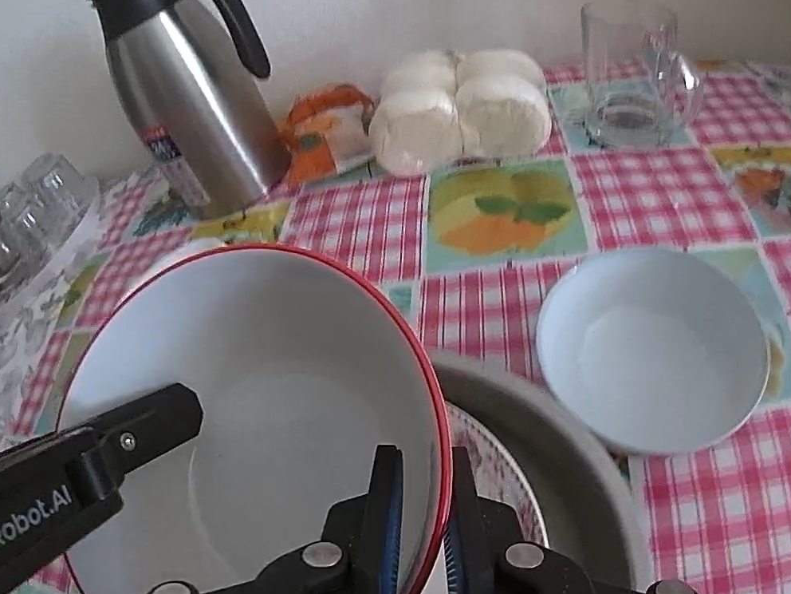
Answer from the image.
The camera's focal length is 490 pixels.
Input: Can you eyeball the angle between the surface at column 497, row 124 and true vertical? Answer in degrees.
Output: 3
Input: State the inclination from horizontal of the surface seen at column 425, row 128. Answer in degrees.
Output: 88
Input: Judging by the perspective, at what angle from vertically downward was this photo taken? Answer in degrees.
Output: 43
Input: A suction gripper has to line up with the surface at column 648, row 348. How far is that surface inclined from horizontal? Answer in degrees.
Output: 8
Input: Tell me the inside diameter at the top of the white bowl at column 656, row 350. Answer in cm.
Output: 10.2
